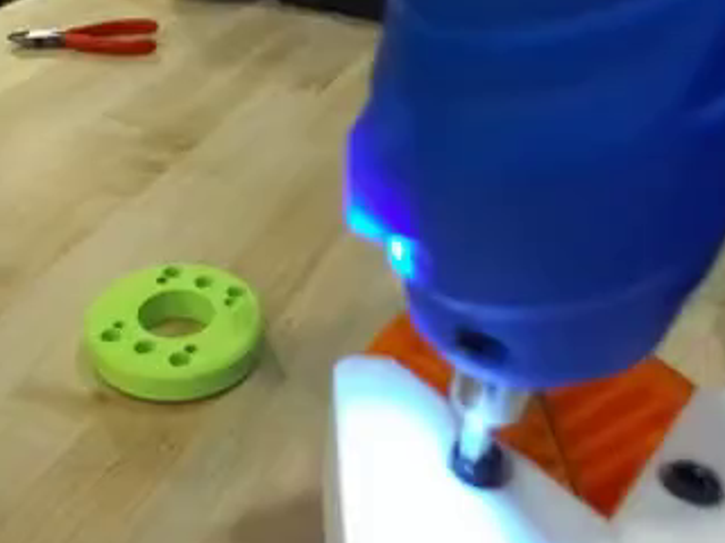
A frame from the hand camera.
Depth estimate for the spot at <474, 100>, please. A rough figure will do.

Close to 8 cm.

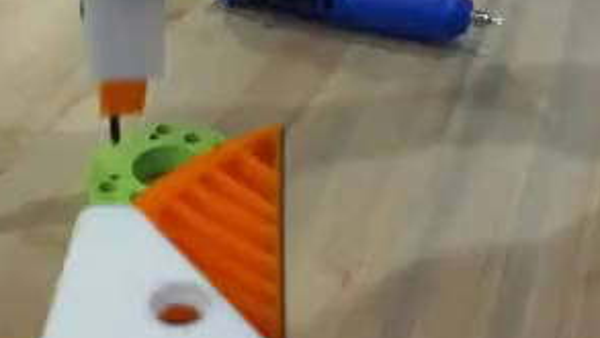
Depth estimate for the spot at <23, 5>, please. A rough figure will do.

Close to 59 cm.

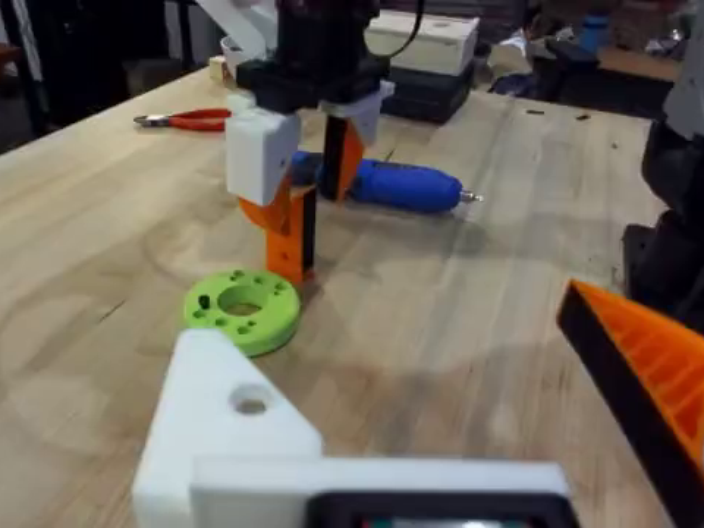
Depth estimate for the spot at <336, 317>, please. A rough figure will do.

Close to 43 cm.

